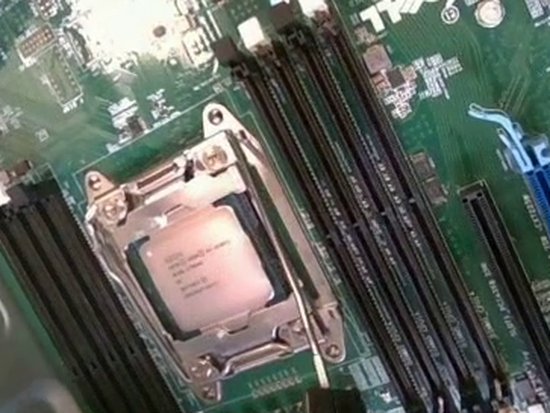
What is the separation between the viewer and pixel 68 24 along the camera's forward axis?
0.217 metres

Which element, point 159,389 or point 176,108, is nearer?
point 176,108

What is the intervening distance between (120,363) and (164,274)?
0.048m

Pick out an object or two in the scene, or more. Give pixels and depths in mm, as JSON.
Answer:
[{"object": "cpu cover", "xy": [226, 351], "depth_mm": 222}]

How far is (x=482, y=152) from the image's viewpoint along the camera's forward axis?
0.618 feet

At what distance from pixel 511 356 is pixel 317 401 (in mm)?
92

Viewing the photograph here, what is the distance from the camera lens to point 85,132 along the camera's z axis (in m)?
0.225

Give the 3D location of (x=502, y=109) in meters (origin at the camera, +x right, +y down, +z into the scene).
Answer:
(0.070, -0.030, 0.184)

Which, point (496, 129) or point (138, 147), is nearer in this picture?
point (496, 129)

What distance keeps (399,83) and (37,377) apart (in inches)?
7.37

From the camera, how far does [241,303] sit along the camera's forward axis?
215 mm

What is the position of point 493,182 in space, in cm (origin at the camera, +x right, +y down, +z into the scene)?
(7.0, -0.8, 19.0)

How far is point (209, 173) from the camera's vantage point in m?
0.210

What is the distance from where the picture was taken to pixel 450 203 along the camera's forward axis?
0.195 meters

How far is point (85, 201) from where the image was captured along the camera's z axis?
232 mm

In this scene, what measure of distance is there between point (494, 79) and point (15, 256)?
0.190 meters

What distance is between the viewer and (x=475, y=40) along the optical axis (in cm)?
18.2
